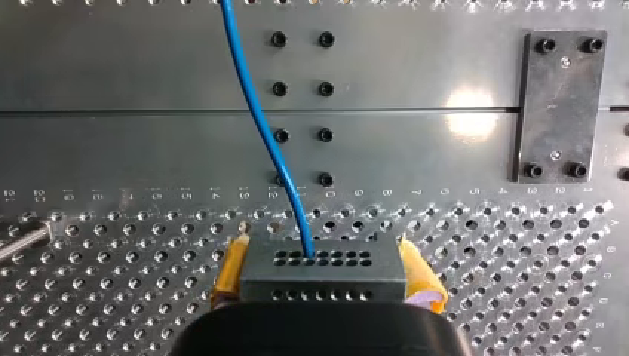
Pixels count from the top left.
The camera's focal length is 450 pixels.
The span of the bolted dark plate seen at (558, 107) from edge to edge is five centimetres.
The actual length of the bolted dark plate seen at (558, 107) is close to ten centimetres.
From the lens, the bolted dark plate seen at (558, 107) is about thirty centimetres away.
